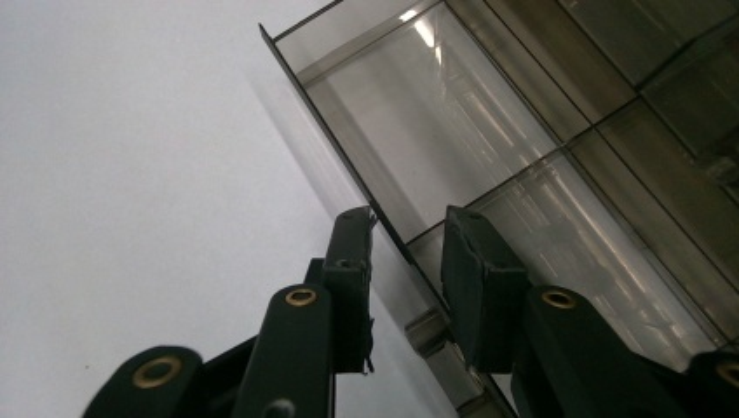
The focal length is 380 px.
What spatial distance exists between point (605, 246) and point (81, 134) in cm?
19.2

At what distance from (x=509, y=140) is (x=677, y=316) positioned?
74 mm

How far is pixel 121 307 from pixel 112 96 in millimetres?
82

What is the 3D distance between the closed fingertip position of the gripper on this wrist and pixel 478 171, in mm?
38

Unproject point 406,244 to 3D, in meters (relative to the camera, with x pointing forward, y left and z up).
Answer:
(0.121, -0.012, -0.011)

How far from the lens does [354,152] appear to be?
13.4 centimetres

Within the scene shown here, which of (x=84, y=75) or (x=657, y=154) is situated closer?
(x=657, y=154)

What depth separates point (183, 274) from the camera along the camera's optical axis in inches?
5.07

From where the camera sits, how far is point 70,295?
0.130 meters

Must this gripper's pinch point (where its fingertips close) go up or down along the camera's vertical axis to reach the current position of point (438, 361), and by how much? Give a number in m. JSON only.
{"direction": "down", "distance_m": 0.037}

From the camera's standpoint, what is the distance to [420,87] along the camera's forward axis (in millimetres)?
138

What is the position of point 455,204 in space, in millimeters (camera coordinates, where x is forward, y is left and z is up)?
(127, -29, 1)

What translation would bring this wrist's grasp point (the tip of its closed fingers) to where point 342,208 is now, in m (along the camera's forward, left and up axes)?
(0.018, 0.018, 0.007)

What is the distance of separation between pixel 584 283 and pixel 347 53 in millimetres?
115

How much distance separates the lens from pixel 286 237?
12.9cm

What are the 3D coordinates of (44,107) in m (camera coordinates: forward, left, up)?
(0.149, 0.128, 0.040)

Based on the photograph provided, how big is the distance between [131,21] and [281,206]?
0.344 feet

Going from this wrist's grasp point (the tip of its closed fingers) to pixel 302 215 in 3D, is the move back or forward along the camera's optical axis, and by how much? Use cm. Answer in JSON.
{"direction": "forward", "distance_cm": 1.8}

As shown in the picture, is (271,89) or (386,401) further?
(271,89)

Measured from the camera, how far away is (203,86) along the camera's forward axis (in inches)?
5.73

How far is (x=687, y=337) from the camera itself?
112mm

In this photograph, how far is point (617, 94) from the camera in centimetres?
13.2

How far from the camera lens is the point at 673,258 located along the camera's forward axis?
118 mm

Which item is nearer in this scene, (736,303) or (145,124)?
(736,303)

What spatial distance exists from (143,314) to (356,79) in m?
0.111
